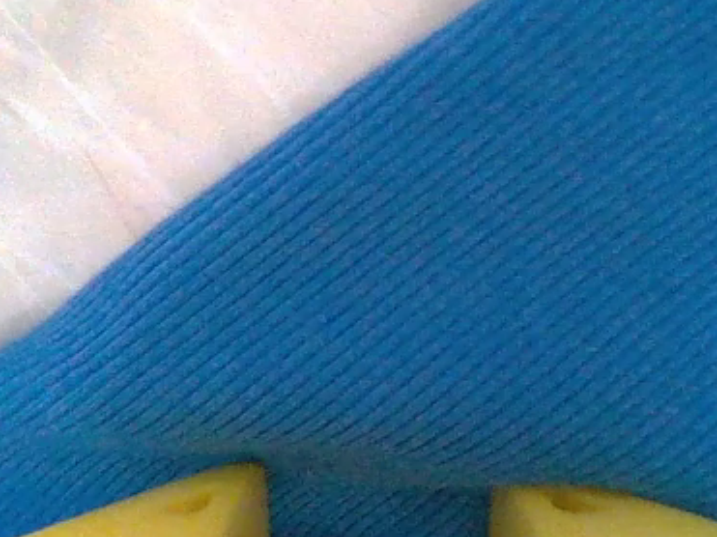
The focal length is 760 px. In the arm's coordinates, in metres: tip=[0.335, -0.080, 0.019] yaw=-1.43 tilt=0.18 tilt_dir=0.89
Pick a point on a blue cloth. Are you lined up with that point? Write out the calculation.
Blue cloth: pixel (652, 234)
Going straight down, the gripper lands at: (379, 503)
Error right in the picture ≈ 0.027 m
Error up in the picture ≈ 0.037 m
Picture right, in the arm's axes = (cos(yaw), sin(yaw)) = (cos(-1.43), sin(-1.43)) = (0.140, -0.990)
Picture up, in the arm's axes = (-sin(yaw), cos(yaw)) = (0.990, 0.140)
Move = error right × picture right + error up × picture up = 0.027 × (0.140, -0.990) + 0.037 × (0.990, 0.140) = (0.040, -0.022) m
Goal = tip + move = (0.335, -0.080) + (0.040, -0.022) = (0.375, -0.102) m
Length of the move = √(0.040² + (-0.022)²) = 0.046 m
Lined up (within 0.02 m)? 0.046 ≥ 0.02, so no
